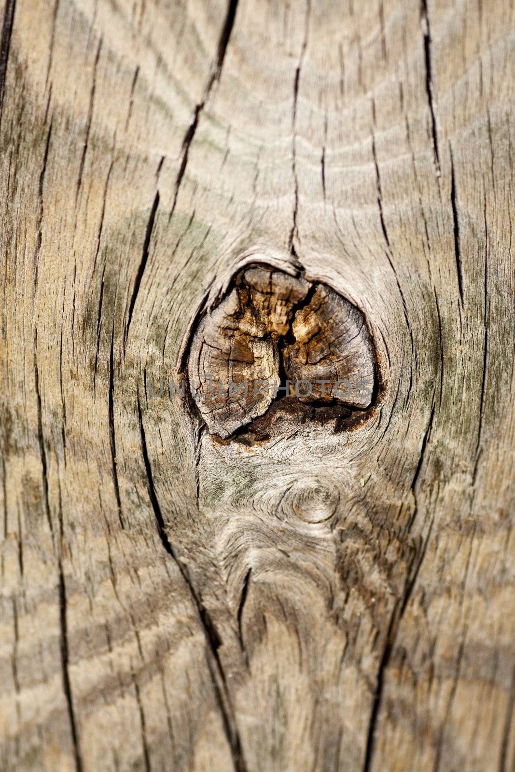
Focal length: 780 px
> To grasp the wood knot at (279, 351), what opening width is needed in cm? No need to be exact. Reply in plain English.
3 centimeters or so.
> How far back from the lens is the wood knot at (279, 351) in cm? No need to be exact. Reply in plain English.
The depth is 15 centimeters.
